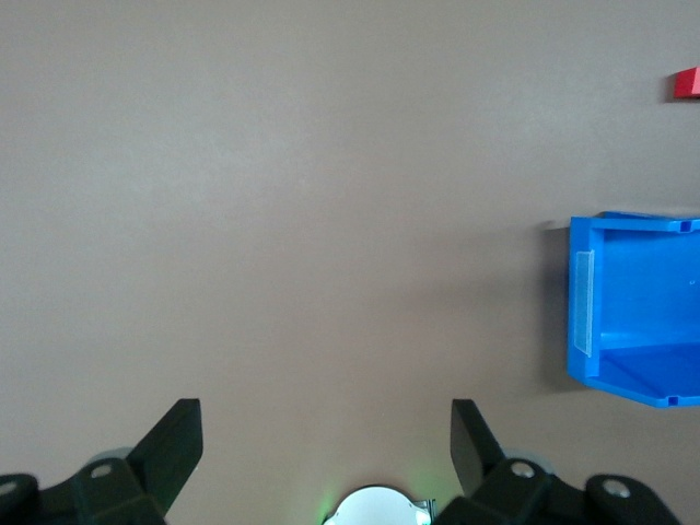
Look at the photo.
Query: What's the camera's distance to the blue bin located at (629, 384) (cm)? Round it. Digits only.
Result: 57
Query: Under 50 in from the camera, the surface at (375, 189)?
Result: Yes
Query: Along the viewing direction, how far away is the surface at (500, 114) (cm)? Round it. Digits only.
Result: 60
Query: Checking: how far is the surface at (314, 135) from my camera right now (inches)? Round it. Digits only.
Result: 24
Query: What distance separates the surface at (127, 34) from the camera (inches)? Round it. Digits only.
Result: 23
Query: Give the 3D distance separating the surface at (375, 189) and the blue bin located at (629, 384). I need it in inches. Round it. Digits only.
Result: 17
